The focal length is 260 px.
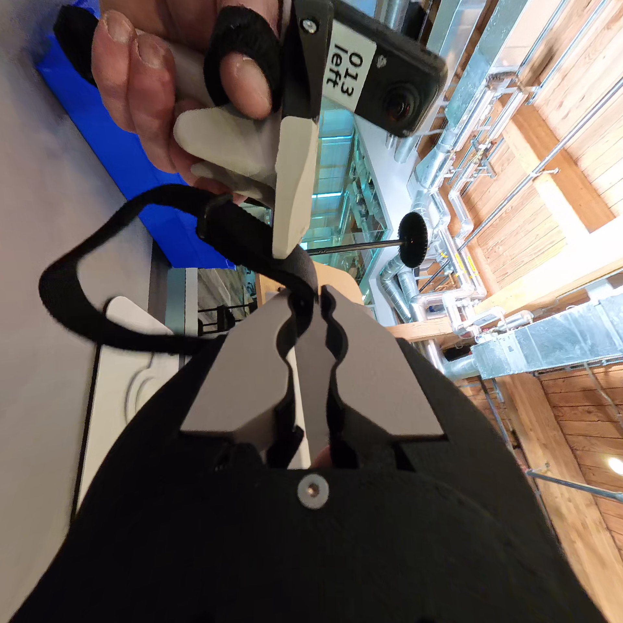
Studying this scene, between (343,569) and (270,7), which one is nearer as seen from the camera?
(343,569)

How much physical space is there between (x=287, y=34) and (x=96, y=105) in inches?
9.59

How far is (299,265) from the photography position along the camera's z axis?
0.391ft

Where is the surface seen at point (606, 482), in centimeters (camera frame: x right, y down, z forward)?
(254.4, 147.2, 225.3)

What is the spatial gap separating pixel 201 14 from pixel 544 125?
3456 mm

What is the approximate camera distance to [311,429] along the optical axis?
294mm

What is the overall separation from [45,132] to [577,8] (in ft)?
11.970

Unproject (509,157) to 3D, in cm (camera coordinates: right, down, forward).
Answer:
(209.4, -163.1, 276.8)

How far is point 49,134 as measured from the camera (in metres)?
0.225

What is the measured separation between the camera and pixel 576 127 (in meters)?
1.736

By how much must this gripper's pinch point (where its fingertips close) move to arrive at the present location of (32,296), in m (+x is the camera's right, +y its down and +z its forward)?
(-0.203, 0.004, 0.037)

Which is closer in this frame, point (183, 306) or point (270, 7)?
point (270, 7)

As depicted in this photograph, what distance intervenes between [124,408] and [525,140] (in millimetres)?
3279

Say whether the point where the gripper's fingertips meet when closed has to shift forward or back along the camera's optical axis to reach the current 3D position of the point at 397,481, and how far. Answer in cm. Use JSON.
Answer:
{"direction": "back", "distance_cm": 10.1}

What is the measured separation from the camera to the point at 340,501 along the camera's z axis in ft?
0.159

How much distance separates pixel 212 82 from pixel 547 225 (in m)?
3.368

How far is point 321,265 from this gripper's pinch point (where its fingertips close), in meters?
0.261

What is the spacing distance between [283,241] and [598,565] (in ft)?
12.612

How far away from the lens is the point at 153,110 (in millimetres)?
127

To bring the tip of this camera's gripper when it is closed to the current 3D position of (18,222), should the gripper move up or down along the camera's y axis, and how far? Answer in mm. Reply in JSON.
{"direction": "up", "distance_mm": 49}

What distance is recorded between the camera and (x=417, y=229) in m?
1.821

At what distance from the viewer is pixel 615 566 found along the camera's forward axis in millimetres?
2187

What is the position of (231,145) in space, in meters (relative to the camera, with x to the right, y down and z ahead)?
(-0.033, -0.069, 0.109)

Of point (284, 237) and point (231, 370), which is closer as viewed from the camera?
point (231, 370)

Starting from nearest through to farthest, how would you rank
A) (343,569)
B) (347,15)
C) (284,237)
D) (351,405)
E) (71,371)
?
(343,569)
(351,405)
(284,237)
(347,15)
(71,371)

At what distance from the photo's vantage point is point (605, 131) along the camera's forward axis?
1.967 metres

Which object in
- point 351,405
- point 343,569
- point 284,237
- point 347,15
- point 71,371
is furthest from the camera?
point 71,371
